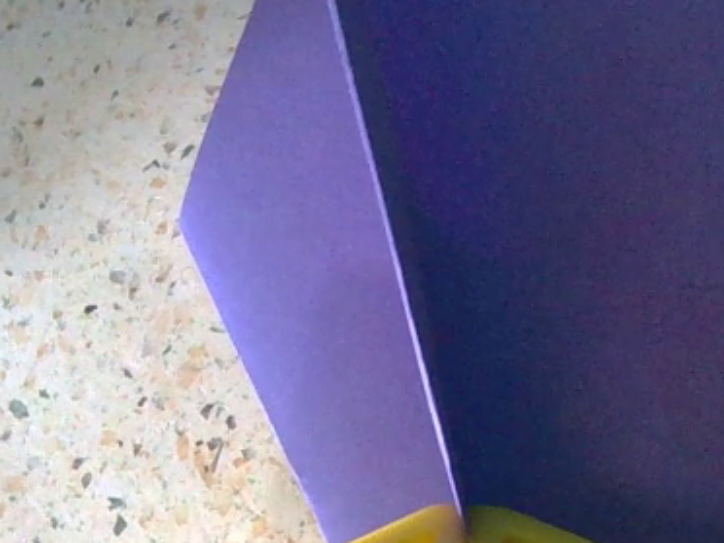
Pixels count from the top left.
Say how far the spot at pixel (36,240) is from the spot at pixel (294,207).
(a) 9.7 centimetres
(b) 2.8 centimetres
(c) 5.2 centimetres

(c) 5.2 centimetres

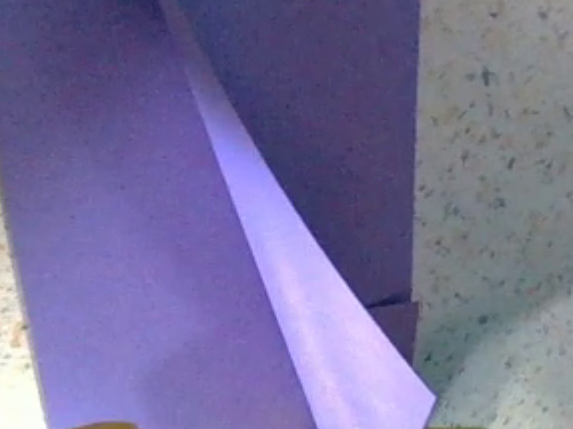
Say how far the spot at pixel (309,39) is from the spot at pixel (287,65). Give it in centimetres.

0.8 centimetres

